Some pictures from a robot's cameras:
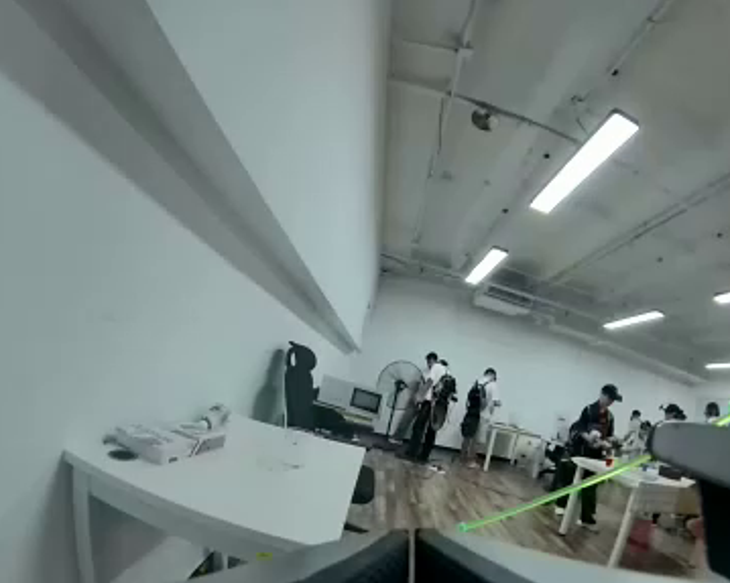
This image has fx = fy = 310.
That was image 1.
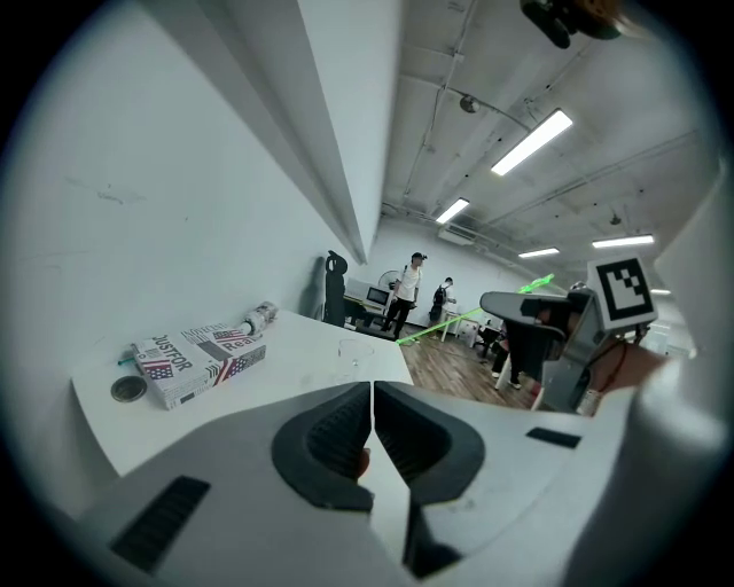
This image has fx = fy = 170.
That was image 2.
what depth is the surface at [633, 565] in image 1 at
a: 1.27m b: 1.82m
a
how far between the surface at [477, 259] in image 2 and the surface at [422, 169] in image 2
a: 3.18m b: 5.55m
a
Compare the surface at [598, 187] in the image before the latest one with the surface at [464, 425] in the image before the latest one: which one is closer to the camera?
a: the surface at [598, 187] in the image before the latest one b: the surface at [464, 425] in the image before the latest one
a
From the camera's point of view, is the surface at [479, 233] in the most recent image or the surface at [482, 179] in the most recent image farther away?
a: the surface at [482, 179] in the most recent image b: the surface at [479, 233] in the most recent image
b
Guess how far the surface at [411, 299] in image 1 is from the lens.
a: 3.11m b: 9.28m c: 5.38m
c
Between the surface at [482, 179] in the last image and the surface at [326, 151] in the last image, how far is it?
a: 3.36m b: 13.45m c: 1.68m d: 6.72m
a
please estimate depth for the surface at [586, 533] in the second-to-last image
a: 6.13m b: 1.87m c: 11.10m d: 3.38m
b
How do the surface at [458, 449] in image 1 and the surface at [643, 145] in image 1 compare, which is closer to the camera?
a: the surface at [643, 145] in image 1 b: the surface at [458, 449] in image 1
a
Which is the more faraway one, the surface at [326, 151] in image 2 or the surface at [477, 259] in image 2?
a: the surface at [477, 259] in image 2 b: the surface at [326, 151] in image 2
a
